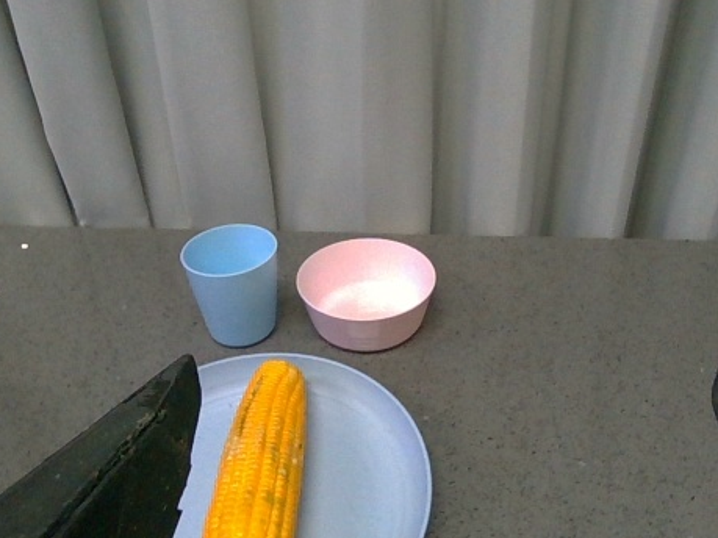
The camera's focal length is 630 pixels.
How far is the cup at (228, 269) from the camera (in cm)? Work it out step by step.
Physical size ≈ 10.2 cm
Opposite edges: (228, 225), (228, 346)
Size in the image = 346 - 225 = 121 px
Depth = focal length * physical size / size in the image = 630 * 10.2 / 121 = 53.1 cm
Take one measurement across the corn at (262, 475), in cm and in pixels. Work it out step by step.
Physical size ≈ 4.7 cm
Opposite edges: (221, 465), (300, 485)
Size in the image = sqrt((300 - 221)^2 + (485 - 465)^2) = 81 px
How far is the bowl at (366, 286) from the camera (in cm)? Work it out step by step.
Physical size ≈ 11.3 cm
Opposite edges: (301, 294), (430, 294)
Size in the image = 430 - 301 = 129 px
Depth = focal length * physical size / size in the image = 630 * 11.3 / 129 = 55.2 cm
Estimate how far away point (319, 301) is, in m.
0.560
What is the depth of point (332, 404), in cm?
45.7
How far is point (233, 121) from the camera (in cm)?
62.3
